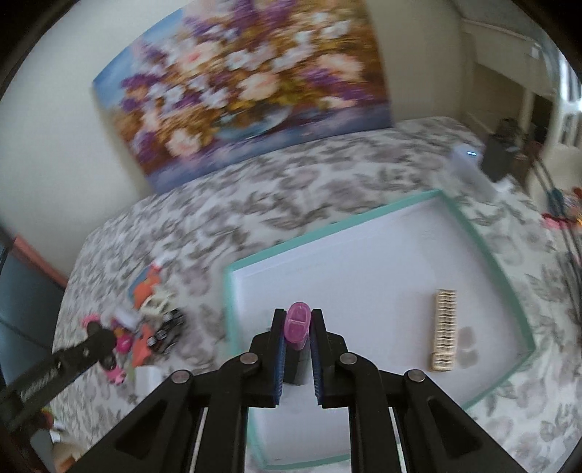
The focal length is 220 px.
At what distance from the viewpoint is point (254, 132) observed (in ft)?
1.297

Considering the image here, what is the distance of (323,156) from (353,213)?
14.9 cm

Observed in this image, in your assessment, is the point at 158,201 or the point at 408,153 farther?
the point at 158,201

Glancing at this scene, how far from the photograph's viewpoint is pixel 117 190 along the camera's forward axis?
20.75 inches

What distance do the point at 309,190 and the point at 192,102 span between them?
305mm

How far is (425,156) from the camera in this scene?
30.7 cm

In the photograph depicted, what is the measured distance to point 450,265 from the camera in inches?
8.19

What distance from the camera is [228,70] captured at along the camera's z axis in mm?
292

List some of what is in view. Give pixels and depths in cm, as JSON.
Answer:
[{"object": "gold bar", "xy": [444, 329], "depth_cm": 16.5}, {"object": "flower painting", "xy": [247, 84], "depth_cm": 31.8}, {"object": "tray", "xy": [364, 269], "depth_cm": 23.8}, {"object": "black toy car", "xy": [169, 326], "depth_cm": 24.2}]

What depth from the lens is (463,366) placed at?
0.498ft

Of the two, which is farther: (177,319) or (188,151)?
(188,151)

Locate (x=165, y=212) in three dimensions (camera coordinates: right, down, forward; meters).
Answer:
(-0.291, -0.099, 0.436)

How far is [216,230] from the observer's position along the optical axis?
13.51 inches

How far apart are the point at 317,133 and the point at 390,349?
0.397 metres

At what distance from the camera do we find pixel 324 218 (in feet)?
0.962

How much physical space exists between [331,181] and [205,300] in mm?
253

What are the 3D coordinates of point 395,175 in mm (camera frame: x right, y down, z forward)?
(154, -124, 302)

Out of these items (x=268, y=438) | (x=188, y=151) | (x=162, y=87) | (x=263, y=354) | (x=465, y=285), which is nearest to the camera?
(x=263, y=354)
